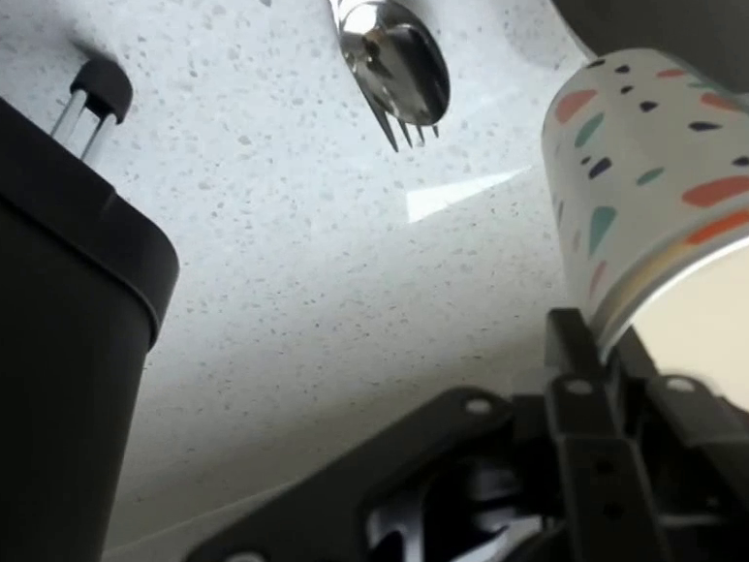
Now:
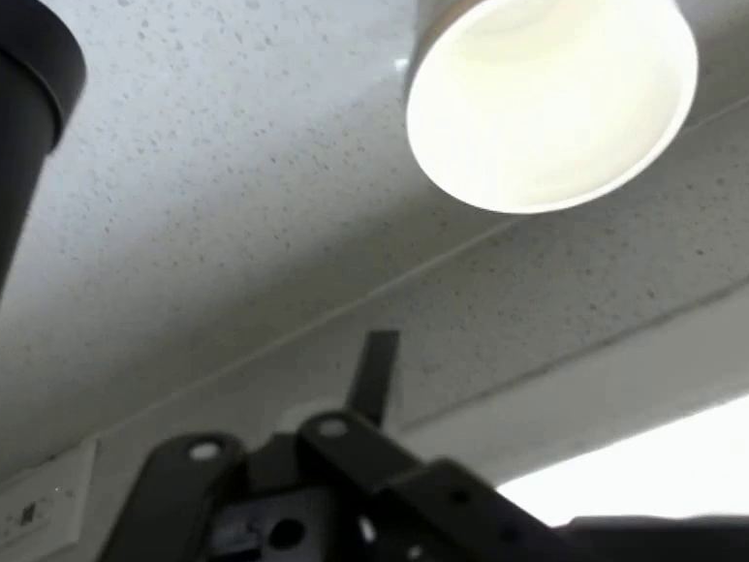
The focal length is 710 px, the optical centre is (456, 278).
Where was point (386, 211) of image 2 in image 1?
[417, 376]
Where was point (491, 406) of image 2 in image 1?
out of view
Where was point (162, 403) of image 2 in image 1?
[153, 535]
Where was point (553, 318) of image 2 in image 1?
hidden
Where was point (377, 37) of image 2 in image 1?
[439, 230]
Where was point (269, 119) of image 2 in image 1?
[321, 291]
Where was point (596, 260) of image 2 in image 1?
hidden
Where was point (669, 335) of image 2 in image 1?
hidden
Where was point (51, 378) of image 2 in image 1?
hidden
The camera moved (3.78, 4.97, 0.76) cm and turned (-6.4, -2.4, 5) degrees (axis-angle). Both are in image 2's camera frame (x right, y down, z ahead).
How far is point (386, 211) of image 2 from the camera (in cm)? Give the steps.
In image 1: (417, 376)
Lens distortion: small
With the camera's turn undone = (417, 376) rotated by (6.4, 2.4, -5) degrees = (452, 298)
Shift in y = 298 - 211 = 87 px
Pixels from centre = 298 - 278 = 20 px
Depth = (focal length · move down - pixels from centre · move ahead) / shift = (710 · 4.97 - 20 · 0.76) / 87 = (3528.7 - 15.2) / 87 = 3513.5 / 87 = 40.4 cm
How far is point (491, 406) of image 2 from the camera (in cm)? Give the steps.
In image 1: out of view, so can't triangulate
Depth ≈ 36.5 cm
